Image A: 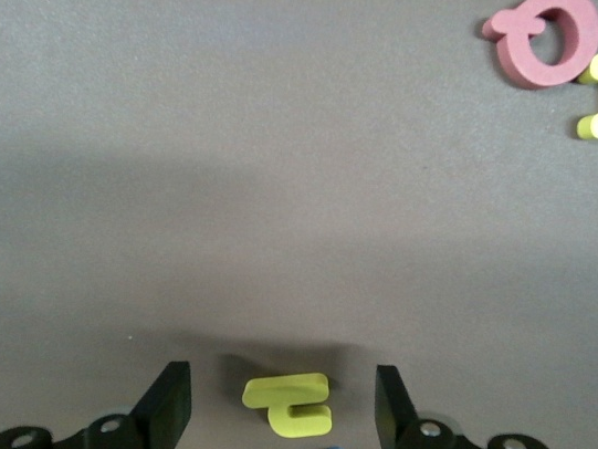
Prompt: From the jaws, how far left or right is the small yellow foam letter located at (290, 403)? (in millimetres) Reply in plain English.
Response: The left/right displacement of the small yellow foam letter located at (290, 403) relative to the tool tip is 3 mm right.

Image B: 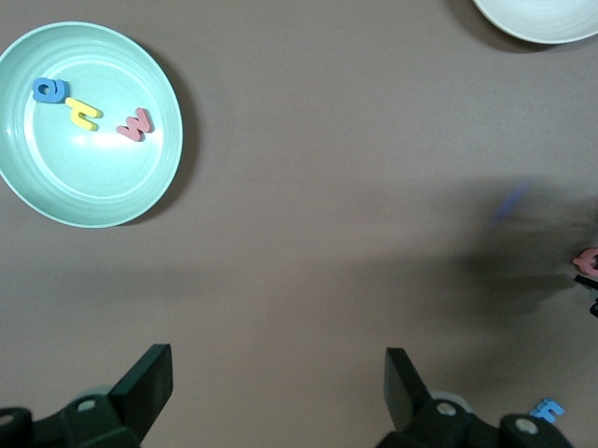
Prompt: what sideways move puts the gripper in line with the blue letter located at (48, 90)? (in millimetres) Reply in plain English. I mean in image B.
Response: Compared with the fingertips, the blue letter located at (48, 90) sits off to the side by 252 mm left.

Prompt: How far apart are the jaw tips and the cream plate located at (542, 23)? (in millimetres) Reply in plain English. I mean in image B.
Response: Distance from the fingertips to the cream plate located at (542, 23): 409 mm.

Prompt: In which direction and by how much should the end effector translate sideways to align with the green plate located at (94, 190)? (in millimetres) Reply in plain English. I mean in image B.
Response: The left/right gap between the gripper fingers and the green plate located at (94, 190) measures 214 mm left.

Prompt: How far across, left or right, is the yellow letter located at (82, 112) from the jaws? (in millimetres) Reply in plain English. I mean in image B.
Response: To be in line with the yellow letter located at (82, 112), the fingertips should slide 217 mm left.

